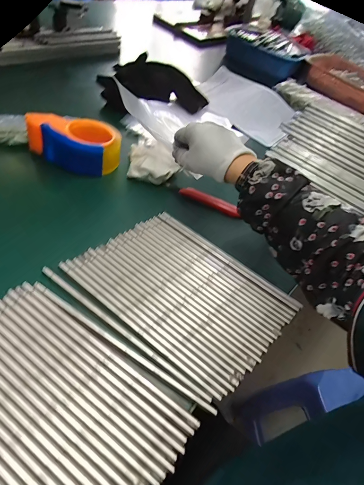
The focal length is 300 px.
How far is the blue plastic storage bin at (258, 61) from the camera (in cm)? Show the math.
Opposite edges: (226, 44), (298, 70)
Actual size ≈ 26.0 cm
Size in the image = √((298 - 226)² + (70 - 44)²) = 77 px
Depth = focal length × actual size / size in the image = 300 × 26.0 / 77 = 101.3 cm
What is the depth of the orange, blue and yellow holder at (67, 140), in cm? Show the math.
Opposite edges: (27, 138), (120, 151)
Actual size ≈ 16.0 cm
Size in the image = √((120 - 27)² + (151 - 138)²) = 94 px
Depth = focal length × actual size / size in the image = 300 × 16.0 / 94 = 51.1 cm
